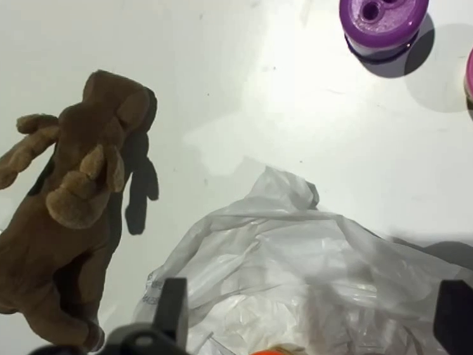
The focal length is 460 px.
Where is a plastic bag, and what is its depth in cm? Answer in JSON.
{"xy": [301, 283], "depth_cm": 32.7}
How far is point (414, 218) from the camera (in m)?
0.31
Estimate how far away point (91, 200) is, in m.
0.31
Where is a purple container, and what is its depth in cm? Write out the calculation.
Location: (380, 21)
Edge pixels: (343, 31), (418, 31)
Apparent size = 418 − 343 = 75 px
Physical size ≈ 3.8 cm
Depth = focal length × physical size / apparent size = 460 × 3.8 / 75 = 23.3 cm
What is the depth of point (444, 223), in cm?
30.5
